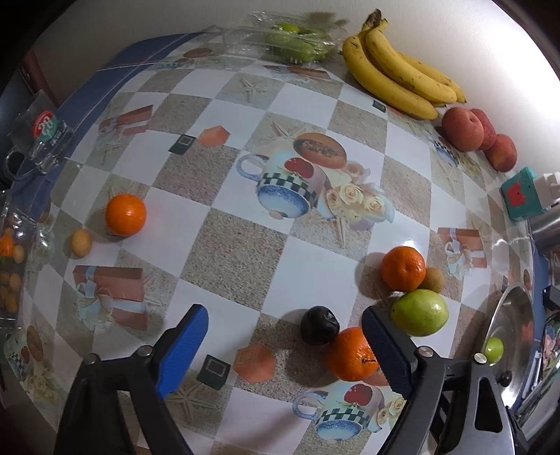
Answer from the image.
**Question:** How far does point (396,310) lie from the point of view of this shot?
**Answer:** 140 millimeters.

**Question:** How far is point (147,257) from where the picture was taken?
**Answer:** 150 millimeters.

**Question:** If I drew a straight line from point (312,368) to point (179,408), how long would it be?
**Answer:** 115 millimeters.

**Question:** Is point (389,299) less than 89 millimeters from the camera? Write 1 for yes and 0 for no.
**Answer:** 0

**Question:** which one closer to camera, point (466,256) or point (179,408)?
**Answer:** Point (179,408).

**Question:** Next: point (312,368) or point (368,113), which is closer to the camera?
**Answer:** Point (312,368).

**Question:** Determine the distance from point (389,299) to point (147,257).
**Answer:** 204 millimeters.

